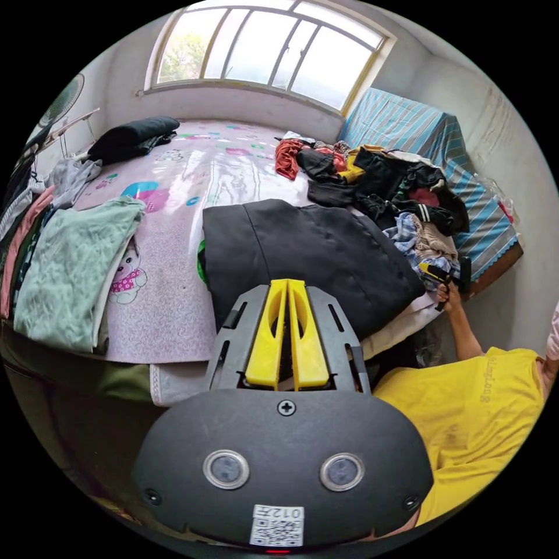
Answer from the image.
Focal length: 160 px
Along the viewing direction, how far away is the point at (315, 239)? I need it in mm. Return JSON. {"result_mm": 484}
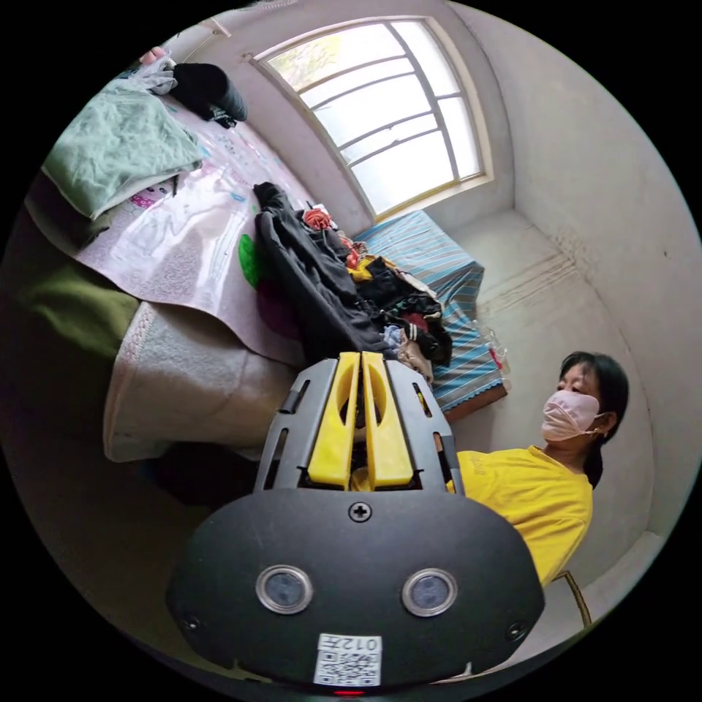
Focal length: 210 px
Along the viewing direction, how far away is the point at (445, 244)? I need it in mm. Return JSON. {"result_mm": 2152}
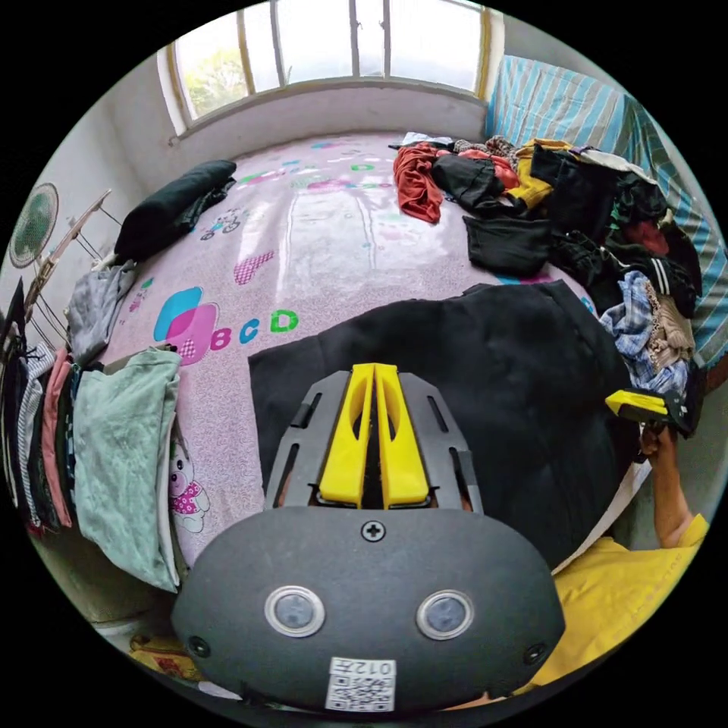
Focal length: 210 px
Along the viewing direction, how far away is the point at (533, 415)? I need it in mm. Return JSON. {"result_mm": 252}
